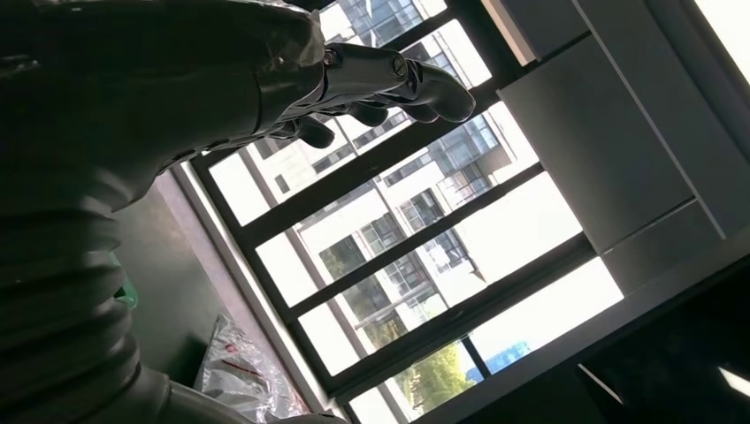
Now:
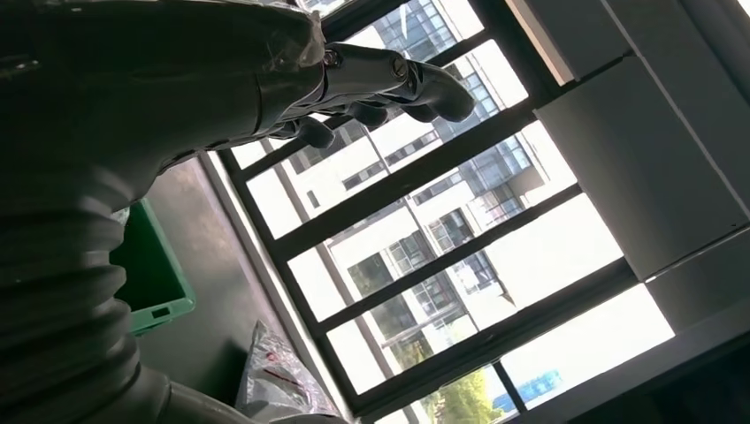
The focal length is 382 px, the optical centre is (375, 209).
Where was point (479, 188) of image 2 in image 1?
[449, 168]
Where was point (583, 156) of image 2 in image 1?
[543, 137]
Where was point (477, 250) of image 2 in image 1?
[446, 229]
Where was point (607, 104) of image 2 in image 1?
[566, 84]
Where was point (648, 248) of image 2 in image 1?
[604, 223]
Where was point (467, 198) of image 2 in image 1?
[437, 178]
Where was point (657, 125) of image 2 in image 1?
[613, 105]
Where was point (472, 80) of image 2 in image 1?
[440, 60]
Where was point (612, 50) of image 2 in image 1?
[571, 30]
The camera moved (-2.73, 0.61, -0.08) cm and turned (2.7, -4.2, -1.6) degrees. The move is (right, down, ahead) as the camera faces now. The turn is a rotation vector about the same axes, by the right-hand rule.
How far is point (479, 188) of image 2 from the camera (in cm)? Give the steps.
In image 1: (449, 168)
Lens distortion: small
With the camera's turn undone = (449, 168) rotated by (-2.7, 4.2, 1.6) degrees = (479, 188)
Disparity in x = 479 − 479 = 0 px, too small to triangulate
Depth by eye ≈ 289.1 cm
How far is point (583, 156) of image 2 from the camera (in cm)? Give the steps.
In image 1: (543, 137)
Lens distortion: small
With the camera's turn undone = (543, 137) rotated by (-2.7, 4.2, 1.6) degrees = (578, 158)
Disparity in x = 578 − 583 = -5 px, too small to triangulate
Depth by eye ≈ 241.2 cm
